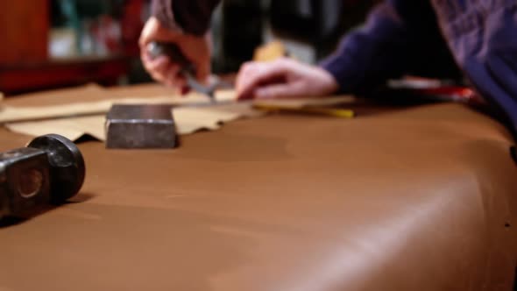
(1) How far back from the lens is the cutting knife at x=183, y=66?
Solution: 125.7 centimeters.
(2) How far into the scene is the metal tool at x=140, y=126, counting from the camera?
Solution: 92.0 centimeters.
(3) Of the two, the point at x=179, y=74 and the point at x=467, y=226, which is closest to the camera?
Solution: The point at x=467, y=226.
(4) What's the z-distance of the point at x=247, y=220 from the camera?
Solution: 74.1 centimeters.
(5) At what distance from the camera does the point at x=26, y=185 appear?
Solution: 73.1 centimeters.
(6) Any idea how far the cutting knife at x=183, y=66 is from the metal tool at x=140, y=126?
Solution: 35.3 centimeters.
